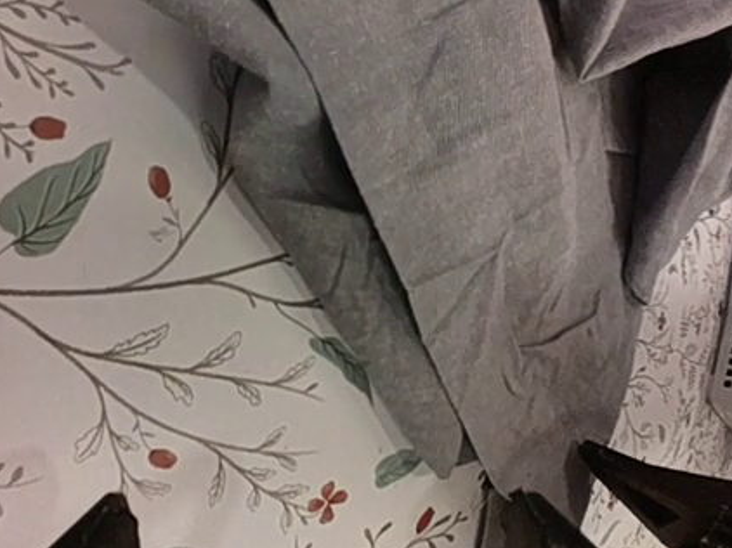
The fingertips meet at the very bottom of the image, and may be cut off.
Compute the lateral displacement of the grey cloth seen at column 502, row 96 from the center of the fingertips. [mm] -> 54 mm to the right
The grey cloth — how far ahead of the fingertips along the approach axis, in mm? -> 108 mm
